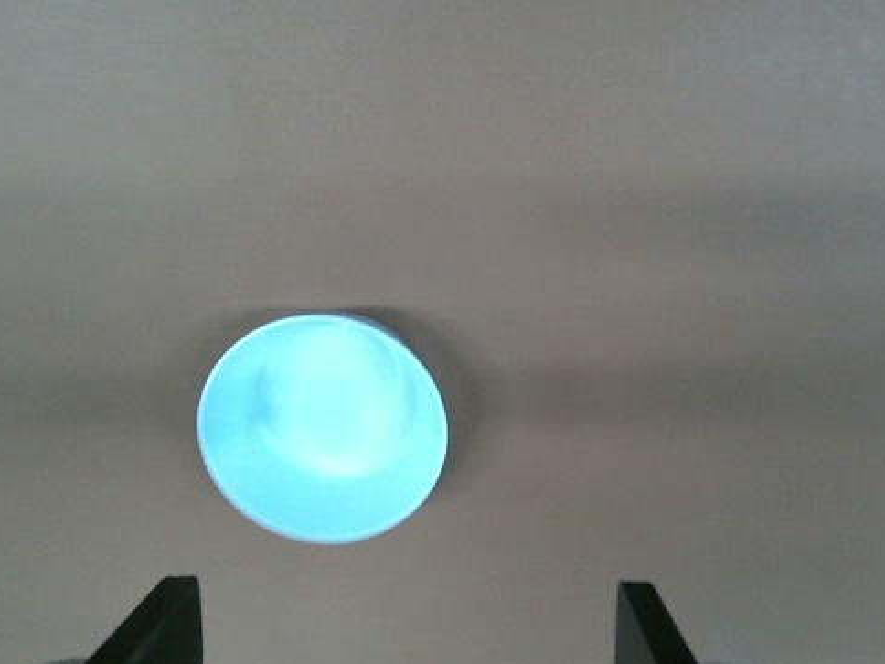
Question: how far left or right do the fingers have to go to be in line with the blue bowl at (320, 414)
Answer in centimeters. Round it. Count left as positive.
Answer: 6

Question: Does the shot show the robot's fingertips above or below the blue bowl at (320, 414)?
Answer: below

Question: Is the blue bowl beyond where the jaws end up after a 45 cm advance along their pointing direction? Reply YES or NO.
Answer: NO

